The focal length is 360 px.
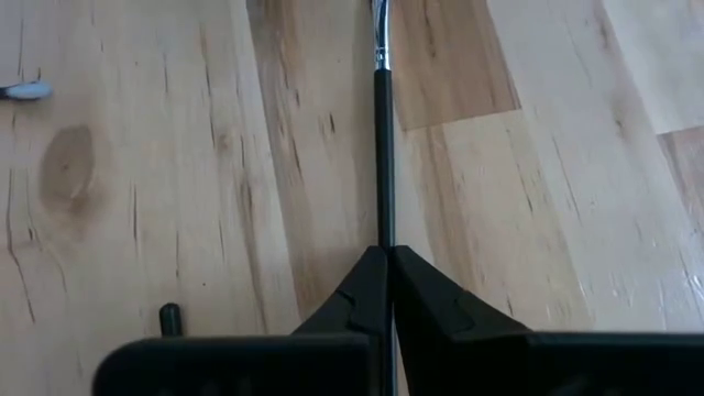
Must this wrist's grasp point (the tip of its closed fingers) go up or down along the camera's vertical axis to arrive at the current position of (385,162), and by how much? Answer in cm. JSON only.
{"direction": "up", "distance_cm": 2.8}

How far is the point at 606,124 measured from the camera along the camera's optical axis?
10.5 centimetres

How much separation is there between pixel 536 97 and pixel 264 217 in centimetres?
8.6

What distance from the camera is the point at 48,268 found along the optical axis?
0.09m

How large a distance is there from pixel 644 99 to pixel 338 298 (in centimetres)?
11.0

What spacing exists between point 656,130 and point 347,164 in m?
0.09

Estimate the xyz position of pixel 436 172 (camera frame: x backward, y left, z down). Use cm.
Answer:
(-10.0, -2.2, -0.7)

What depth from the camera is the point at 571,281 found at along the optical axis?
0.10 meters

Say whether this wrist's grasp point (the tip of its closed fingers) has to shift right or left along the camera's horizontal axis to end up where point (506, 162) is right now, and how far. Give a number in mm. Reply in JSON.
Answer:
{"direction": "right", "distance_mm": 32}

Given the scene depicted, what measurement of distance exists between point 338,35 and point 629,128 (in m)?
0.09

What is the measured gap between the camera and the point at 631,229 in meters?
0.10

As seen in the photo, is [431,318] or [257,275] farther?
[257,275]

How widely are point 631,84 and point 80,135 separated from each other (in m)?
0.16

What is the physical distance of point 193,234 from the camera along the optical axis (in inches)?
3.67

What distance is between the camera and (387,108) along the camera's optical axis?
0.10m

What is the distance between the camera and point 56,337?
87 mm

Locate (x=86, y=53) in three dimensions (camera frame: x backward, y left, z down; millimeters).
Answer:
(-99, 76, -41)

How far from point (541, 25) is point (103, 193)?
0.14 meters

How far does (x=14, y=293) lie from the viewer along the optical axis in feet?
0.29

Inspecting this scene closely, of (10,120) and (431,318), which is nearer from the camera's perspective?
(431,318)

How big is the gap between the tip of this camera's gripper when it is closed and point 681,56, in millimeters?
110

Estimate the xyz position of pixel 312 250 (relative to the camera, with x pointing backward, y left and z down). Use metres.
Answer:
(-0.093, 0.011, 0.013)

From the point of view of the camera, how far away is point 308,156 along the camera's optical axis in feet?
0.32

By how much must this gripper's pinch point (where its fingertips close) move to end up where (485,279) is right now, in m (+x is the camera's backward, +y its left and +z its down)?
(0.013, -0.024, 0.004)
